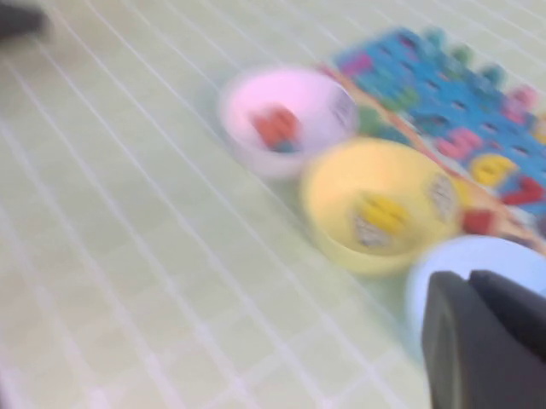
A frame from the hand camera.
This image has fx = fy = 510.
<question>Estimate the true distance between the surface at (318, 106) and the surface at (27, 95).</question>
<answer>around 28.5 cm</answer>
<question>Can you tell how far the surface at (370, 175) is from the camera?</question>
<answer>around 45.1 cm</answer>
<question>Need the closer of the surface at (27, 95) and the surface at (281, 370) to the camera.</question>
<answer>the surface at (281, 370)</answer>
<question>Based on this photo, what's the distance between the surface at (271, 172) and the surface at (370, 175)?</question>
<answer>around 8.7 cm</answer>
<question>Is the surface at (543, 241) nearer the camera than the surface at (318, 106) is? Write 1 for yes and 0 for no.</question>
<answer>1</answer>
<question>Kindly provide the distance between the surface at (281, 370) and the surface at (543, 241).</question>
<answer>around 24.3 cm</answer>
<question>From the camera, how far is the surface at (271, 172)?</question>
<answer>around 45.2 cm</answer>
